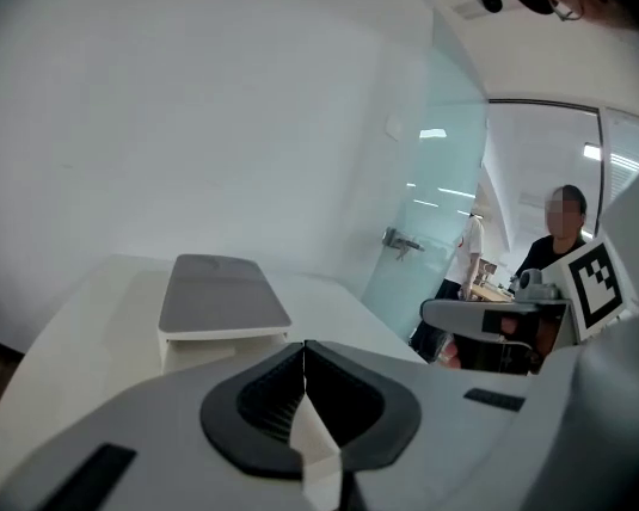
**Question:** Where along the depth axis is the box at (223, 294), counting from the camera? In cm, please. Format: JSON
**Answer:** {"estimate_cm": 28.2}

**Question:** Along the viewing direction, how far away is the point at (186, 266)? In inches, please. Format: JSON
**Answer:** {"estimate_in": 12.2}

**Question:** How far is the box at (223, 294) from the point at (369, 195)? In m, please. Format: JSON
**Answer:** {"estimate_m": 0.634}

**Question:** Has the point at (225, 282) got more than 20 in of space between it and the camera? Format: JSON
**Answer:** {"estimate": false}

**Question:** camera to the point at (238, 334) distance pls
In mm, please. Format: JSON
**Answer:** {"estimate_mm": 220}

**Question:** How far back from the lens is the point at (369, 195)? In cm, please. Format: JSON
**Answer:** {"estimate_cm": 69.7}

